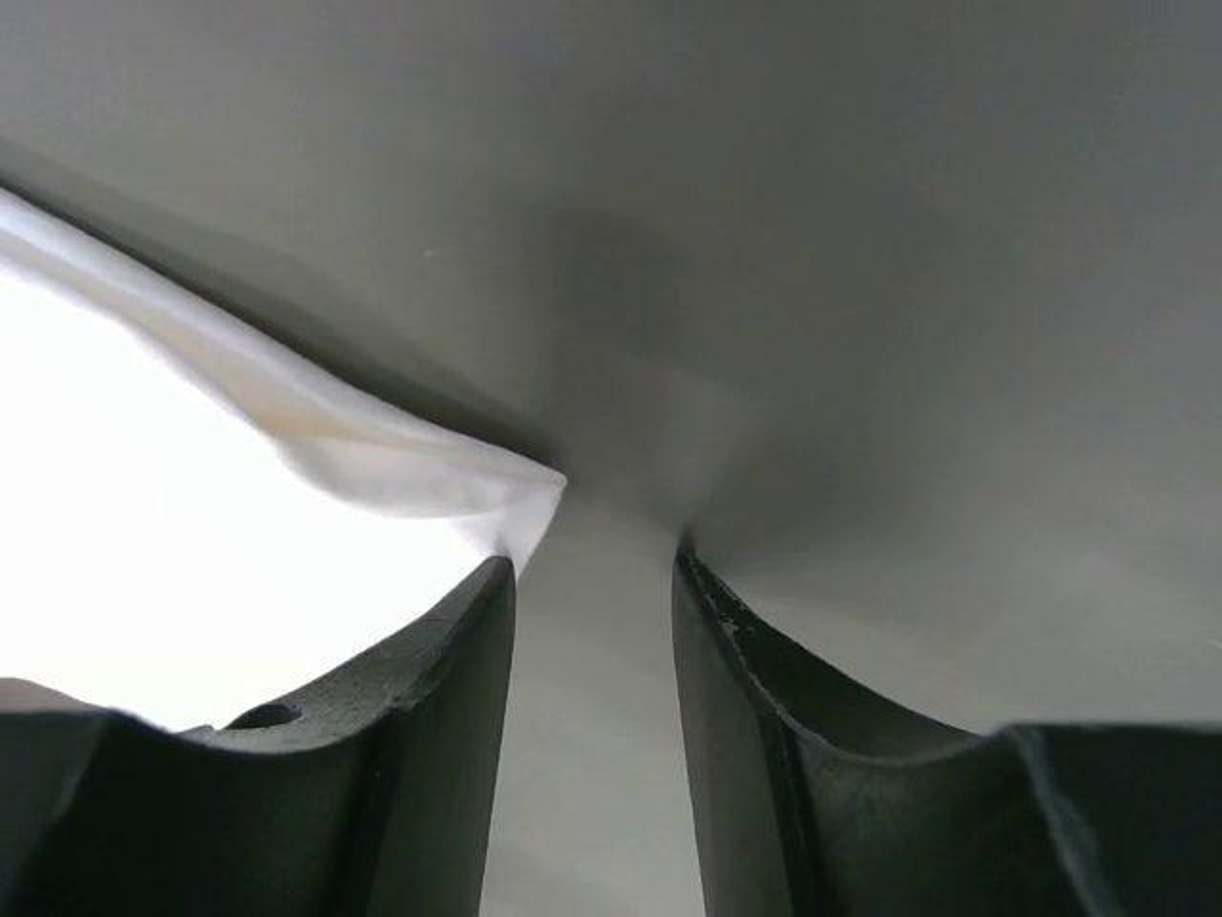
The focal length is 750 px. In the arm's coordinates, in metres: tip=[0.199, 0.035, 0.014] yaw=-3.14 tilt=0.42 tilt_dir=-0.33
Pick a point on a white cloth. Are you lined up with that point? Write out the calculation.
White cloth: at (226, 520)
Going straight down, the gripper lands at: (600, 552)
Error right in the image: about -0.080 m
Error up in the image: about -0.004 m
Image right, in the arm's axes = (cos(yaw), sin(yaw)) = (cos(-3.14), sin(-3.14)) = (-1.000, -0.002)
Image up, in the arm's axes = (-sin(yaw), cos(yaw)) = (0.002, -1.000)
Move = error right * image right + error up * image up = -0.080 * (-1.000, -0.002) + (-0.004) * (0.002, -1.000) = (0.080, 0.004) m
New position = tip + move = (0.199, 0.035) + (0.080, 0.004) = (0.279, 0.039) m
Length of the move = sqrt(0.080^2 + 0.004^2) = 0.080 m
Lined up (within 0.02 m)? 0.080 >= 0.02, so no
